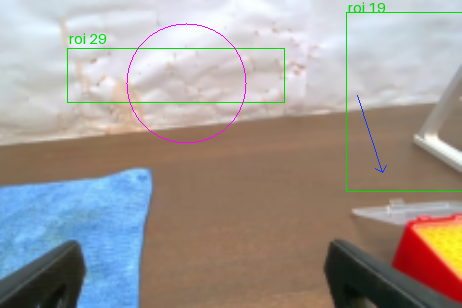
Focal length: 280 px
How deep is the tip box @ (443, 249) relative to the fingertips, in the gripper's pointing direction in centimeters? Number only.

11.2

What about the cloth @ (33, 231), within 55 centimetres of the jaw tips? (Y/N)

Y

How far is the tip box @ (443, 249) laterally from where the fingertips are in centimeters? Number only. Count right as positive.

+19.8

